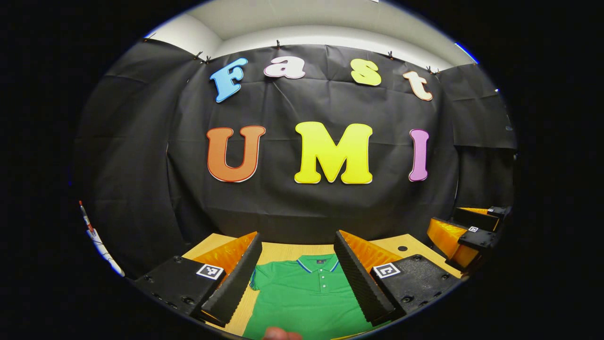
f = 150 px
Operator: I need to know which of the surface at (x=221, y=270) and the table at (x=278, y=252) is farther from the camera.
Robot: The table at (x=278, y=252).
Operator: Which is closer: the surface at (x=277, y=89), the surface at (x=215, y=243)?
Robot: The surface at (x=215, y=243).
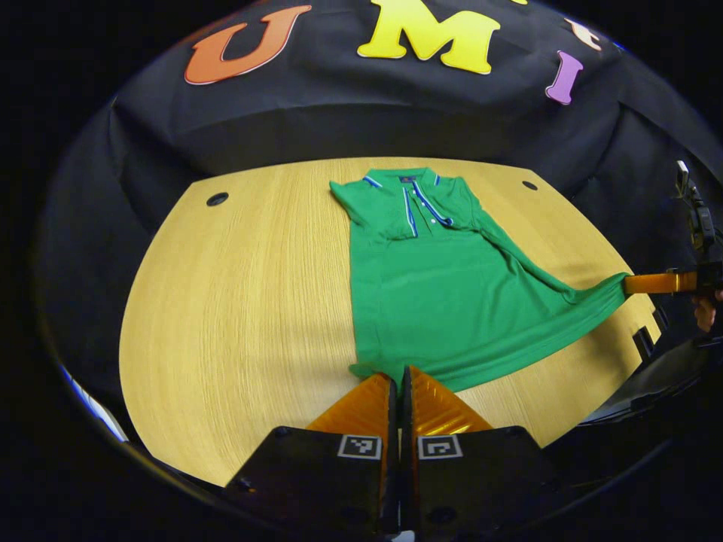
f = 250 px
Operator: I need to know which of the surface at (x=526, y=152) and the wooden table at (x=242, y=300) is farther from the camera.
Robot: The surface at (x=526, y=152).
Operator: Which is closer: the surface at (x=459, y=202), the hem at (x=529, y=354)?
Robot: The hem at (x=529, y=354).
